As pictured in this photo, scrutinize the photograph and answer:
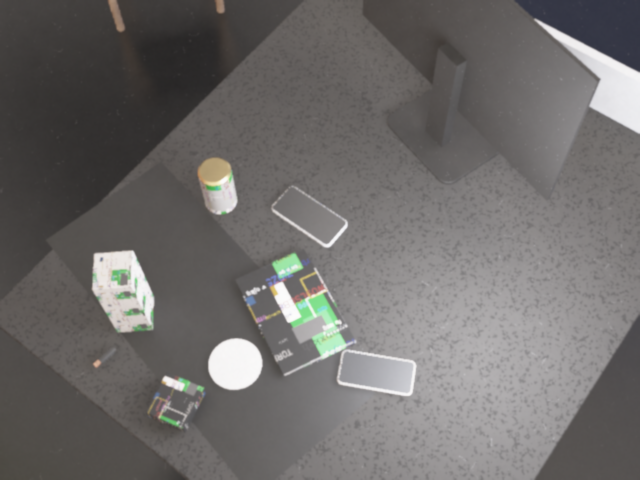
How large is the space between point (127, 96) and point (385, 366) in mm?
1826

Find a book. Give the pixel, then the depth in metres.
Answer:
(294, 312), 1.672 metres

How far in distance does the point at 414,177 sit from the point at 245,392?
22.95 inches

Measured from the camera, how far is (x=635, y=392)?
8.311ft

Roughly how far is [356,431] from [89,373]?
51.8 centimetres

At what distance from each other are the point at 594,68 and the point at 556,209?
31.3cm

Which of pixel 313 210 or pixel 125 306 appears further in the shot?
pixel 313 210

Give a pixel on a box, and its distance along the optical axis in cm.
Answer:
(176,402), 157.5 cm

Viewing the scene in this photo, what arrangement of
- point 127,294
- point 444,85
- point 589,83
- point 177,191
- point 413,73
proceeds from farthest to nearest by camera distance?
point 413,73 → point 177,191 → point 444,85 → point 127,294 → point 589,83

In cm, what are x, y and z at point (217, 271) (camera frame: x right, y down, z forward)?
(-20.7, 6.3, 173.3)

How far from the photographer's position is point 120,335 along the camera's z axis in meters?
1.672

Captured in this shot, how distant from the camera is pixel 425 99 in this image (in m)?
1.916

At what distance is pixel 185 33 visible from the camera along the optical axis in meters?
3.211

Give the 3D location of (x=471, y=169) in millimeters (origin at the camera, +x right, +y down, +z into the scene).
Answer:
(322, -150, 1828)

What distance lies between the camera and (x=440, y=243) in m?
1.756

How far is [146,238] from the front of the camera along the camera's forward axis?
1.771 m

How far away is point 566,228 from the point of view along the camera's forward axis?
176.8 cm

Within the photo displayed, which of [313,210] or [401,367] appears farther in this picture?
[313,210]

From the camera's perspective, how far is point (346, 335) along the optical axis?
5.408 ft
